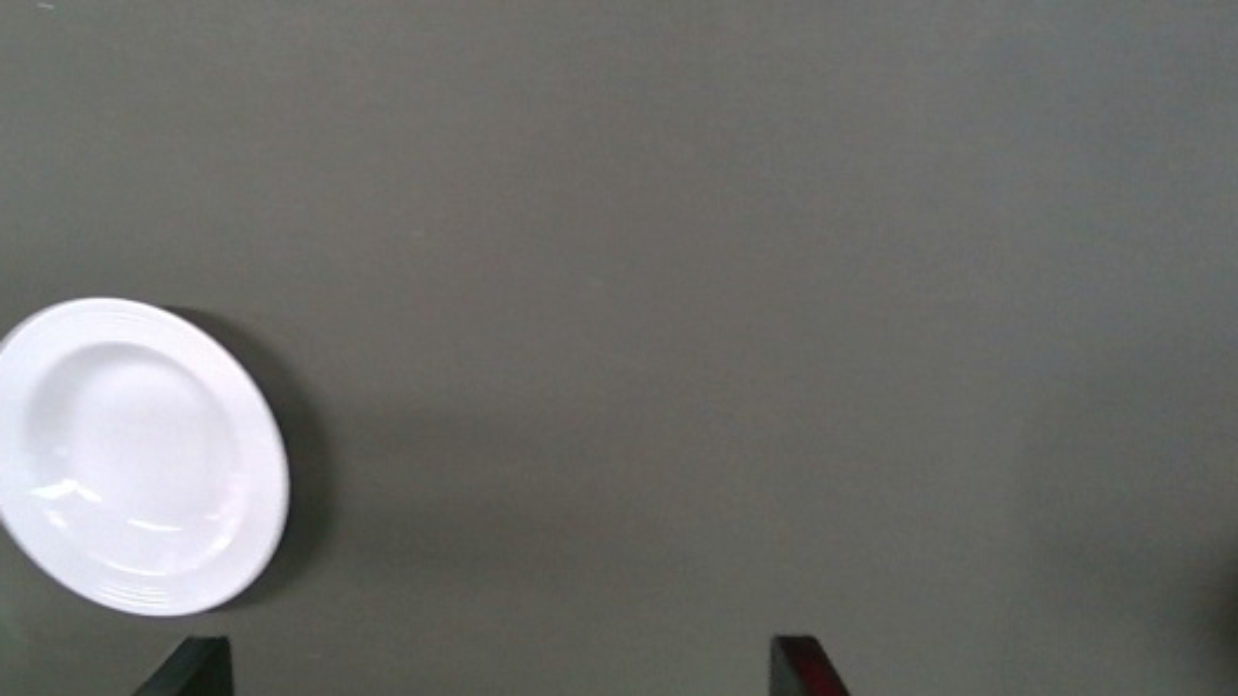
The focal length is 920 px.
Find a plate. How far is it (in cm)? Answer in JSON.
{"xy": [129, 448], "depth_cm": 62.3}
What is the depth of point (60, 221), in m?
0.602
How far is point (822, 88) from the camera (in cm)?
50.2
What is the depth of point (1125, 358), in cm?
51.0
